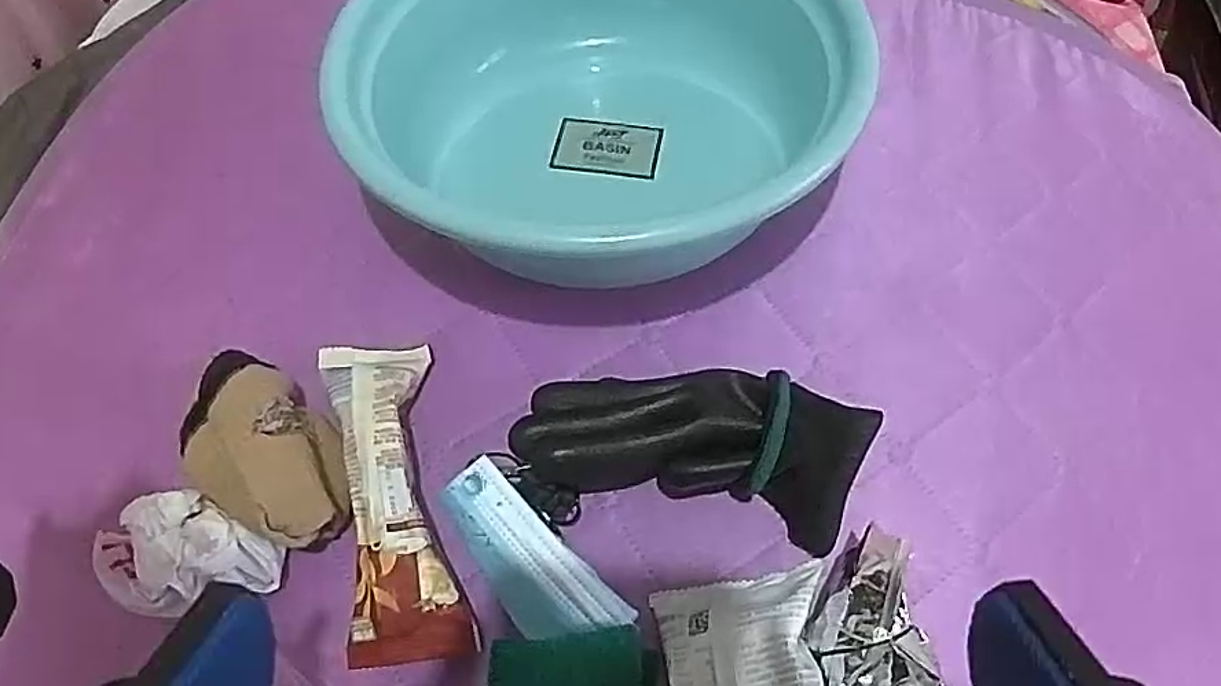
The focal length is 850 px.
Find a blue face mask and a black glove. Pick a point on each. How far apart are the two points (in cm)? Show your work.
Blue face mask: pixel (528, 554), depth ≈ 31.8 cm
Black glove: pixel (692, 443), depth ≈ 34.0 cm
Gap across the image ≈ 7.6 cm
Depth gap = 34.0 − 31.8 = 2.2 cm
Total distance = √(gap across the image² + depth gap²) = √(7.6² + 2.2²) = 7.9 cm
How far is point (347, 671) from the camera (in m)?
0.331
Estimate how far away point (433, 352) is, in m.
0.407
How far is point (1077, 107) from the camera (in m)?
0.476
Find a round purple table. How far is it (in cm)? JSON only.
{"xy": [1056, 353], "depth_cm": 39.1}
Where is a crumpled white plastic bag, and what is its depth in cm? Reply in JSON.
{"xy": [178, 546], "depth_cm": 31.8}
